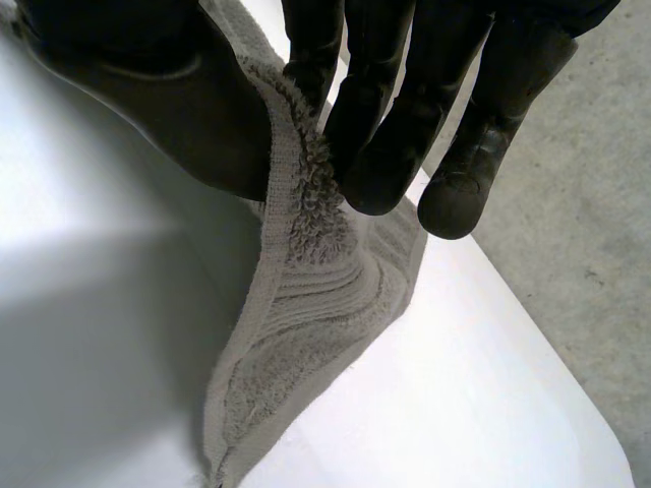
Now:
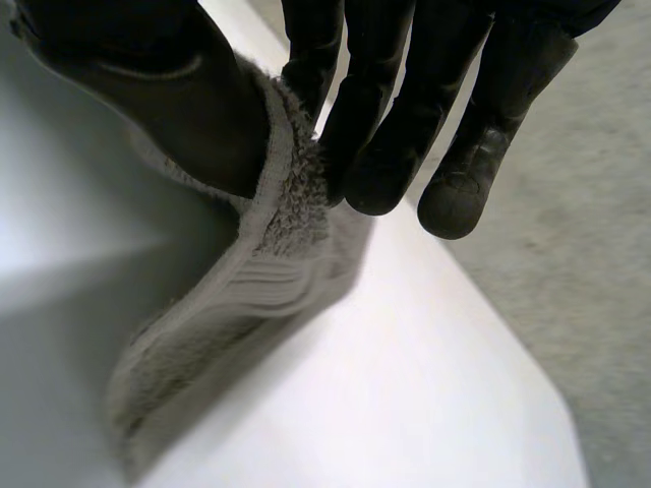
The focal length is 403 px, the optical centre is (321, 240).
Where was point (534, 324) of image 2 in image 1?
[591, 359]
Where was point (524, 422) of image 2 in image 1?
[580, 470]
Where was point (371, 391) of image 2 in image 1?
[424, 435]
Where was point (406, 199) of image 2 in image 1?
hidden
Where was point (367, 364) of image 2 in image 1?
[420, 404]
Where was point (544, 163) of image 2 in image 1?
[613, 188]
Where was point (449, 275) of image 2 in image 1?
[500, 300]
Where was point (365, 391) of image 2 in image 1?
[418, 435]
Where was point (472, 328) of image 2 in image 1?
[524, 361]
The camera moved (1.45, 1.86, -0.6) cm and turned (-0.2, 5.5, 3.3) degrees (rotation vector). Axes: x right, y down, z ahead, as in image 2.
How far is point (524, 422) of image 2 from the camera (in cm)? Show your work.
In image 1: (580, 470)
Lens distortion: small
With the camera's turn undone = (580, 470) rotated by (0.2, -5.5, -3.3) degrees = (540, 442)
Parallax in y = 442 − 422 = 20 px
Pixels from centre = 442 − 240 = 202 px
Depth = (focal length × move down − pixels from centre × move ahead) ÷ parallax = (403 × 1.86 − 202 × (-0.6)) ÷ 20 = (749.58 − (-121.2)) ÷ 20 = 870.78 ÷ 20 = 43.5 cm
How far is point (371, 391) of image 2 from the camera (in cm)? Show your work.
In image 1: (424, 435)
Lens distortion: small
With the camera's turn undone = (424, 435) rotated by (0.2, -5.5, -3.3) degrees = (394, 424)
Parallax in y = 424 − 391 = 33 px
Pixels from centre = 424 − 240 = 184 px
Depth = (focal length × move down − pixels from centre × move ahead) ÷ parallax = (403 × 1.86 − 184 × (-0.6)) ÷ 33 = (749.58 − (-110.4)) ÷ 33 = 859.98 ÷ 33 = 26.1 cm
